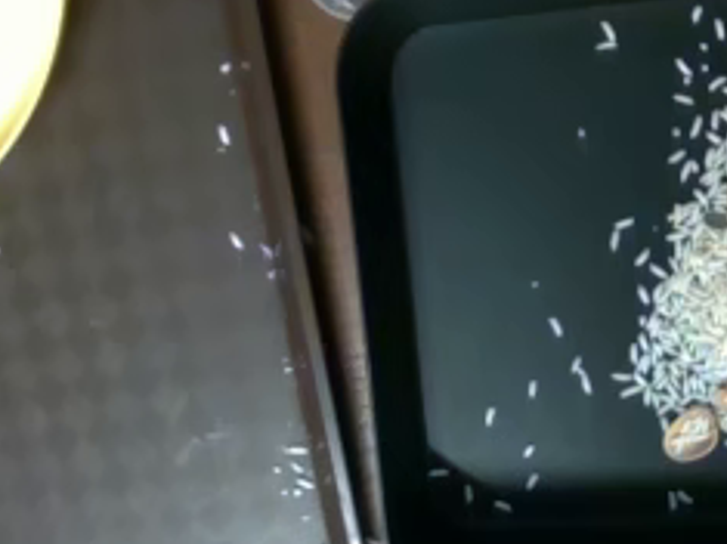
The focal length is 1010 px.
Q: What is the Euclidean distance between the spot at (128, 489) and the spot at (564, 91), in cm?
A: roughly 20.5 cm
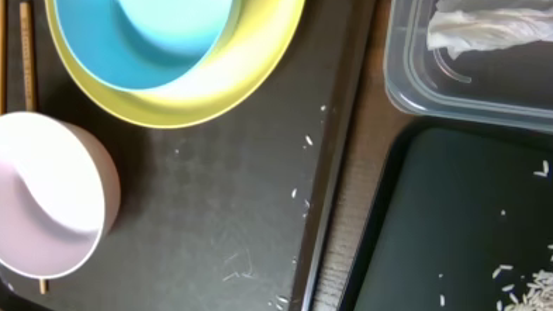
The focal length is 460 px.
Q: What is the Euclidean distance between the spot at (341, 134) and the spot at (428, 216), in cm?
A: roughly 7.0 cm
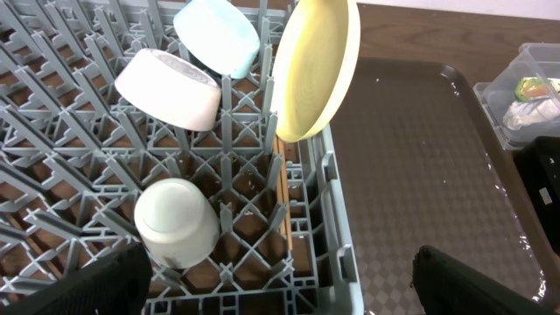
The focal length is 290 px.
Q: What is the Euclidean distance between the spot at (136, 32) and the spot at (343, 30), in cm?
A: roughly 34.3 cm
